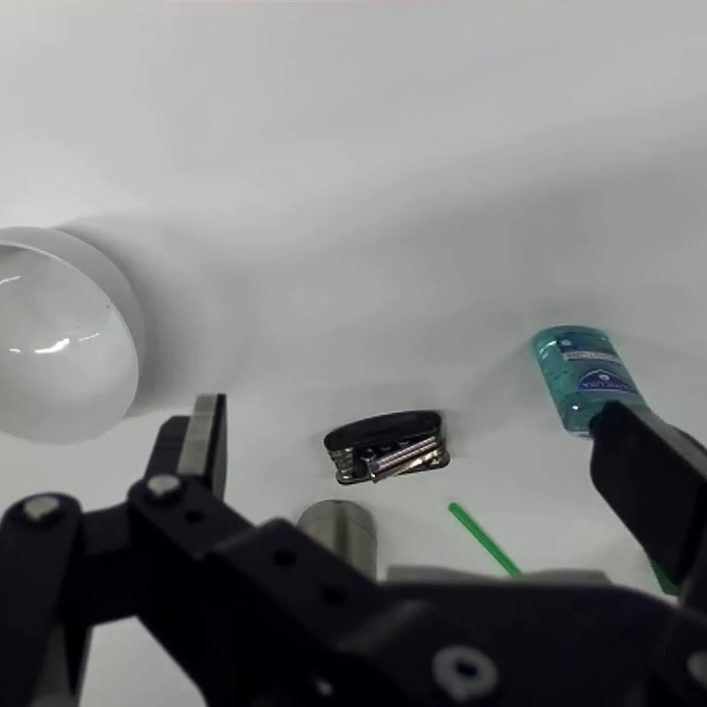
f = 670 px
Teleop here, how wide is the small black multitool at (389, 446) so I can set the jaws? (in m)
About 0.046 m
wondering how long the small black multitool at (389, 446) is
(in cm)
About 8.6 cm
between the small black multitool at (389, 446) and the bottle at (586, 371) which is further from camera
The small black multitool
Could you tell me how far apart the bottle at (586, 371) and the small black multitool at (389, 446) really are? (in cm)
About 14.8 cm
